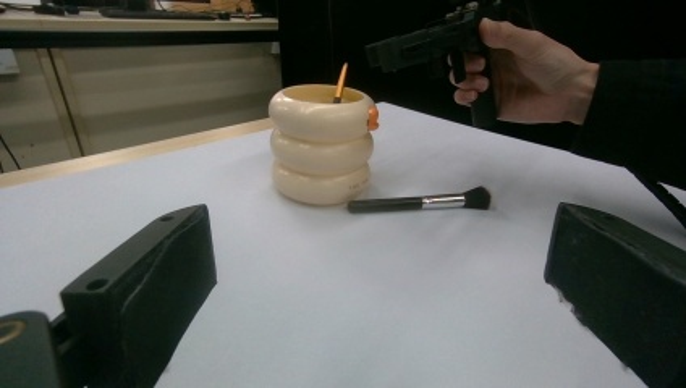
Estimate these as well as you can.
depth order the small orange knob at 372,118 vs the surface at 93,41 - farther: surface at 93,41
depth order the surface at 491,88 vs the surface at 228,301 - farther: surface at 491,88
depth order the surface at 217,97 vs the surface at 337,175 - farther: surface at 217,97
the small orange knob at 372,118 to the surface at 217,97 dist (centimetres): 151.8
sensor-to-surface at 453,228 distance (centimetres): 32.4
